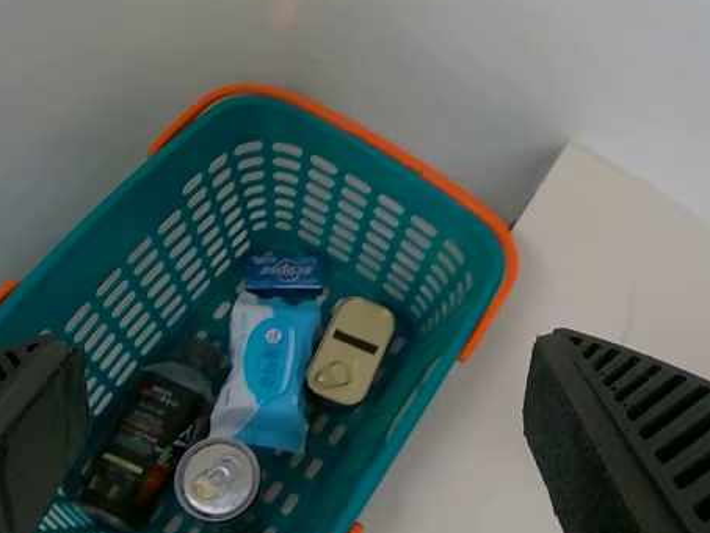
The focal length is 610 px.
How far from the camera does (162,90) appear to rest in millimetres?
552

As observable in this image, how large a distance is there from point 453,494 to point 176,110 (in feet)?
1.372

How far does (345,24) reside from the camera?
0.620 m

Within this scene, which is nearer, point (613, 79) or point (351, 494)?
point (351, 494)

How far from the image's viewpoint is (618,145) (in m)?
0.547

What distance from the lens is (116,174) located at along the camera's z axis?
55.0cm

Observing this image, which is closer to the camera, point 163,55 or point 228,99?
point 228,99

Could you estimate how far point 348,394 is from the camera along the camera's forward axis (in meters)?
0.532

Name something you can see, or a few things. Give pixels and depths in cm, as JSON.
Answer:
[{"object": "gold tin", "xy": [351, 348], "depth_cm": 55.2}, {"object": "blue box", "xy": [282, 273], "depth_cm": 60.7}, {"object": "can", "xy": [217, 480], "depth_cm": 38.8}, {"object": "teal basket", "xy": [370, 478], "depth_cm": 35.5}, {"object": "dark bottle", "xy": [137, 444], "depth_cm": 47.3}, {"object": "blue-white wipes pack", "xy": [265, 370], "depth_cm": 52.2}]

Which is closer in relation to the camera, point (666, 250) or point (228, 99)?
point (228, 99)

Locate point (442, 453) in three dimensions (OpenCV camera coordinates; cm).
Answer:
(6.3, 13.4, 43.2)

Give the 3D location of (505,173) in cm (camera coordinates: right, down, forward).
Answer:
(15.7, -9.7, 64.5)

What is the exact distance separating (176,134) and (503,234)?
0.830ft

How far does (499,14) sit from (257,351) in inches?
13.84

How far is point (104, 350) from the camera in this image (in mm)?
490

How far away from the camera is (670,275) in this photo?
0.523m

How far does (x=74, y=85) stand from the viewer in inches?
18.45

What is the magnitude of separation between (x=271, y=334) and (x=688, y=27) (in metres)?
0.402
